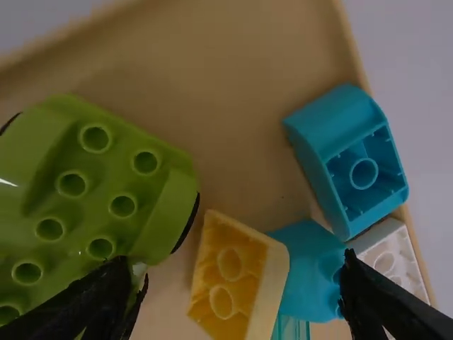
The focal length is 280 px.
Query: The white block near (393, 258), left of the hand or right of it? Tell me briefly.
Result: Looks like right.
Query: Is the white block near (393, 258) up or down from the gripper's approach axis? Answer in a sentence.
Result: Move down.
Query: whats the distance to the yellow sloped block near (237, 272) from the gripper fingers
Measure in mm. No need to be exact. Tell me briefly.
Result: About 12 mm straight-line.
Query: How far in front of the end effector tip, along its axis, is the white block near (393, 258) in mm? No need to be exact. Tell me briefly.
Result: 36 mm in the pointing direction.
